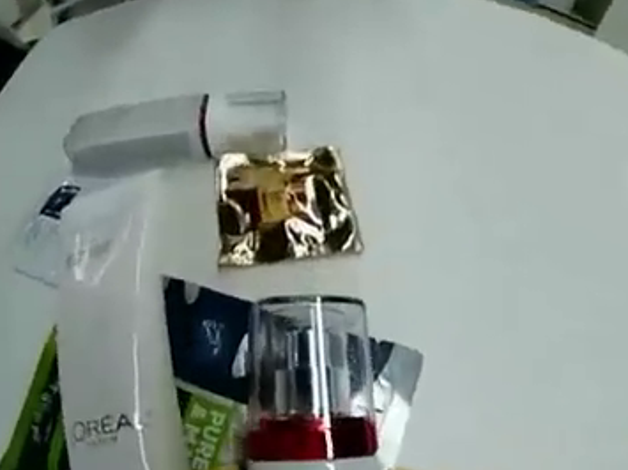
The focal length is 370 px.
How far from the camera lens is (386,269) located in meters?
0.159

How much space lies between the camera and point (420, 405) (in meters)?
0.128

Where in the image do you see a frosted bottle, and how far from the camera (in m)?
[174, 128], 0.170 m

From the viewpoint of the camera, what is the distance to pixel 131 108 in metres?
0.175

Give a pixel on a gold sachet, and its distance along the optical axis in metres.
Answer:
(289, 205), 0.173 metres

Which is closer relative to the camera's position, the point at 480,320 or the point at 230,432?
the point at 230,432

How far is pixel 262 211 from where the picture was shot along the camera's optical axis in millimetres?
171

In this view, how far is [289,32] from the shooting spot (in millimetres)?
268

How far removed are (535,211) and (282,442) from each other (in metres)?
0.179

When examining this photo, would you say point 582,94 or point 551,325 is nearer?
point 551,325

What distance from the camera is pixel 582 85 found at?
0.278 meters

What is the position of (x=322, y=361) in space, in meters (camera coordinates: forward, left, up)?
(0.097, -0.002, -0.034)

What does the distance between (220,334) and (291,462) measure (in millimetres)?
66

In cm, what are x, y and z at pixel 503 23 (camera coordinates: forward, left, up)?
(32.6, -20.2, 24.6)

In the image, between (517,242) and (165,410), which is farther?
(517,242)

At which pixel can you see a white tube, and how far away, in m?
(107, 400), 0.098 m

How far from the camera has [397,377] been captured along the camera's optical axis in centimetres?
13.2

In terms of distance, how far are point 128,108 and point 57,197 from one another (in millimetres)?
64

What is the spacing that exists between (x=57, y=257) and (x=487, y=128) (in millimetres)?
259

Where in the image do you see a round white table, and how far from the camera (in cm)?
(591,204), 19.2 cm

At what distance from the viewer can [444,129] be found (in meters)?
0.211
